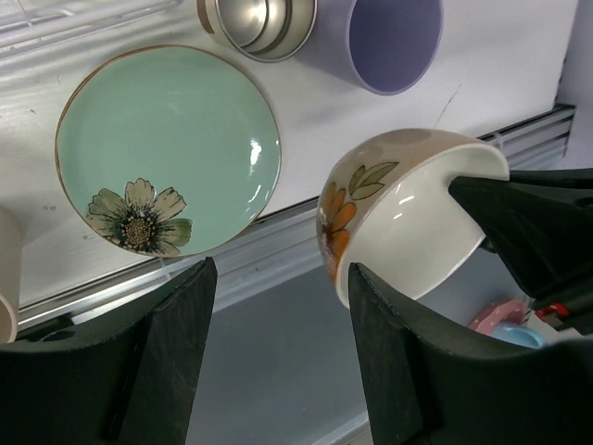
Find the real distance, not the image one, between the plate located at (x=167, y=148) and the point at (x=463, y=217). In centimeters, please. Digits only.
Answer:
26.0
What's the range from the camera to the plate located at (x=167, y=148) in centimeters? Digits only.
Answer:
33.8
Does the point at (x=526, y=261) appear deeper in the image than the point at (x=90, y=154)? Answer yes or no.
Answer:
No.
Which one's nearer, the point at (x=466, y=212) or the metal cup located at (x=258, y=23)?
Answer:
point at (x=466, y=212)
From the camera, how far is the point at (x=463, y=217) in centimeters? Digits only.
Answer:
23.6
